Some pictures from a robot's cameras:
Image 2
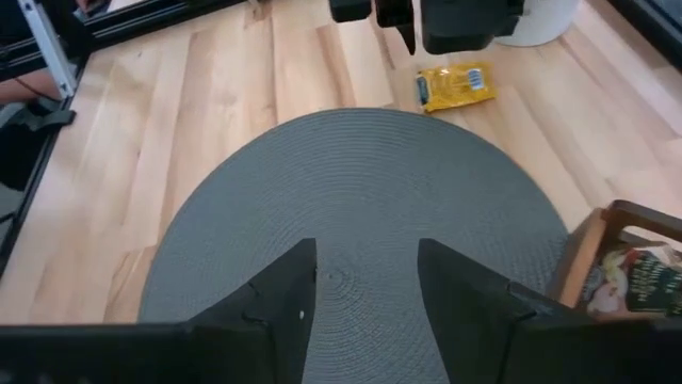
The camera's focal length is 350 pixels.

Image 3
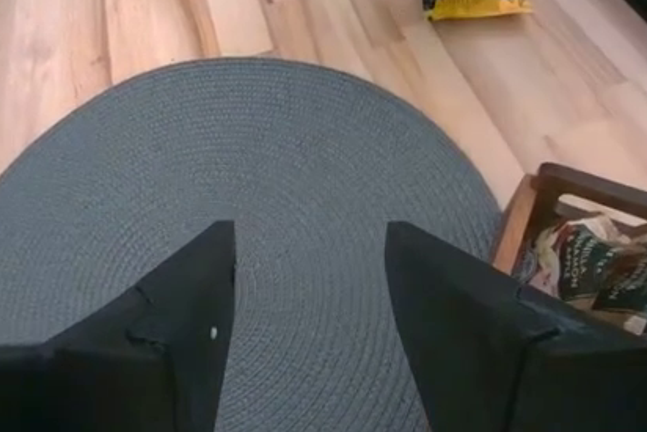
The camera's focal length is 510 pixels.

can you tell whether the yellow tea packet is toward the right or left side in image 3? right
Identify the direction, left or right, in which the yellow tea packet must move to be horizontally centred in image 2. left
